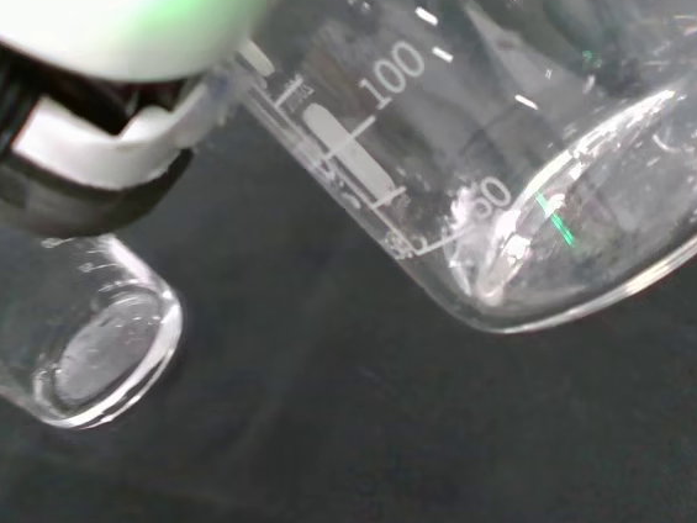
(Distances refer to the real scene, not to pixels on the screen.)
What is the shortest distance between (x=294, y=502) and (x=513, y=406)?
6.6cm

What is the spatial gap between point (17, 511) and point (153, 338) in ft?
0.241

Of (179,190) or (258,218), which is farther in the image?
(179,190)

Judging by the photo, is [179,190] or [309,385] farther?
[179,190]

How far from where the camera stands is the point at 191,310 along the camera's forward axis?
0.284 metres

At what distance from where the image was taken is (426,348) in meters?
0.222

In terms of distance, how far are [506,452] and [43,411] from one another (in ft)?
0.539

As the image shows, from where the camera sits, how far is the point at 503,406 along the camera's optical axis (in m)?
0.199

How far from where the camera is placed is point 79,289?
0.249 m

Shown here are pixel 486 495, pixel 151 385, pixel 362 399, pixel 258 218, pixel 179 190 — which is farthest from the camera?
pixel 179 190

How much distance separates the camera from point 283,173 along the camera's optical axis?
0.313m

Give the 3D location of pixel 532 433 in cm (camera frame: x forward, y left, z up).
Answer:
(19.0, -4.6, -4.4)

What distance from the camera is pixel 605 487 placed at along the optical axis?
0.174m

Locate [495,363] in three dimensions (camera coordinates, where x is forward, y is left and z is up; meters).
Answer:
(0.208, -0.041, -0.028)

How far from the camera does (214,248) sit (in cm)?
30.3

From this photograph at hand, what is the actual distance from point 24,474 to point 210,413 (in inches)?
3.08

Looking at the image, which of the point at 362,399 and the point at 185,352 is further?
the point at 185,352

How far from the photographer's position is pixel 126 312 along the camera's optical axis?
26.4 cm

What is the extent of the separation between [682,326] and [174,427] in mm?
159

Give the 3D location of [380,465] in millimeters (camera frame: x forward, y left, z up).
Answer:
(205, -9, -56)

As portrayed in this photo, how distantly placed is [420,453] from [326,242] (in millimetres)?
96

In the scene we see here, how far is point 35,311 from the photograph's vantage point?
24.2 centimetres

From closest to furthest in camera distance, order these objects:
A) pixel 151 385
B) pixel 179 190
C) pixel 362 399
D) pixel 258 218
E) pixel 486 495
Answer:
1. pixel 486 495
2. pixel 362 399
3. pixel 151 385
4. pixel 258 218
5. pixel 179 190
